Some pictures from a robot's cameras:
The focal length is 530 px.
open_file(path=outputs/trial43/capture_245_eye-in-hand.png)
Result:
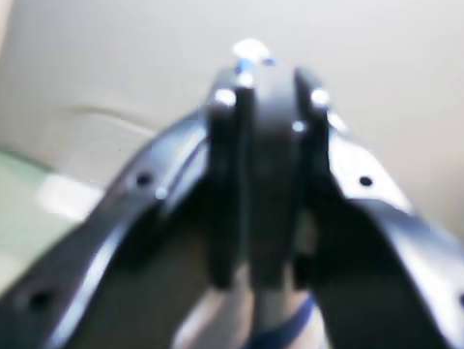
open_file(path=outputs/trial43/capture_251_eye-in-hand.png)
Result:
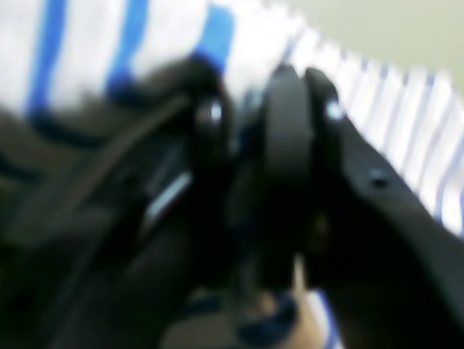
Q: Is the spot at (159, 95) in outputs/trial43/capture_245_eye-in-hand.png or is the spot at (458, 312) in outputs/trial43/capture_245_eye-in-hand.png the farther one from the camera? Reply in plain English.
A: When the spot at (159, 95) in outputs/trial43/capture_245_eye-in-hand.png and the spot at (458, 312) in outputs/trial43/capture_245_eye-in-hand.png are compared by camera distance, the farther is the spot at (159, 95) in outputs/trial43/capture_245_eye-in-hand.png.
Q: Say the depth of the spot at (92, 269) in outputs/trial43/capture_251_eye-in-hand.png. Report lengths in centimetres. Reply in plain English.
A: The spot at (92, 269) in outputs/trial43/capture_251_eye-in-hand.png sits 6.9 centimeters from the camera.
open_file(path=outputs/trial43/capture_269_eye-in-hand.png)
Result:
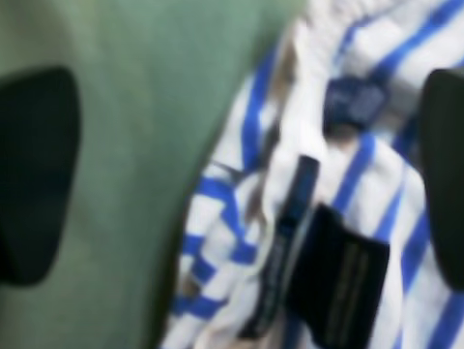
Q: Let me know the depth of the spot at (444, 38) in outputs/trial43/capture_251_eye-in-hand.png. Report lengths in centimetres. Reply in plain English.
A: The camera is separated from the spot at (444, 38) in outputs/trial43/capture_251_eye-in-hand.png by 43.4 centimeters.
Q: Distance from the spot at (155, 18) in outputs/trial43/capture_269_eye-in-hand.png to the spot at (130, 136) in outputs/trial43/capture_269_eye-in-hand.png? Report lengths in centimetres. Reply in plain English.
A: The distance separating the spot at (130, 136) in outputs/trial43/capture_269_eye-in-hand.png and the spot at (155, 18) in outputs/trial43/capture_269_eye-in-hand.png is roughly 4.4 centimeters.
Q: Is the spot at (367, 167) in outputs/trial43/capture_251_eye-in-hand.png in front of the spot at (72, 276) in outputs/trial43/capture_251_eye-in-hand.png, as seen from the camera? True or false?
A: false
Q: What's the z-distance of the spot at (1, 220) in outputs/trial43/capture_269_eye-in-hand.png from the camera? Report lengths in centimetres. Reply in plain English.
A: The spot at (1, 220) in outputs/trial43/capture_269_eye-in-hand.png lies at roughly 7.9 centimeters from the camera.
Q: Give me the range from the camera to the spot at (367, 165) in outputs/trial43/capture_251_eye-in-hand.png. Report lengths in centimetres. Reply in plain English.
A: The camera's distance to the spot at (367, 165) in outputs/trial43/capture_251_eye-in-hand.png comes out to 8.8 centimeters.
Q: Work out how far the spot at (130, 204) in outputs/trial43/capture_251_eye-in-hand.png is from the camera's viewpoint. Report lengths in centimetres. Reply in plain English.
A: Relative to the camera, the spot at (130, 204) in outputs/trial43/capture_251_eye-in-hand.png sits at a depth of 8.0 centimeters.
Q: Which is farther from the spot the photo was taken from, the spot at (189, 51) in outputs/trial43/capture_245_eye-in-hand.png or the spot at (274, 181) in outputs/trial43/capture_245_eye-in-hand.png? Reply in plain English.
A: Of the spot at (189, 51) in outputs/trial43/capture_245_eye-in-hand.png and the spot at (274, 181) in outputs/trial43/capture_245_eye-in-hand.png, the one farther from the camera is the spot at (189, 51) in outputs/trial43/capture_245_eye-in-hand.png.
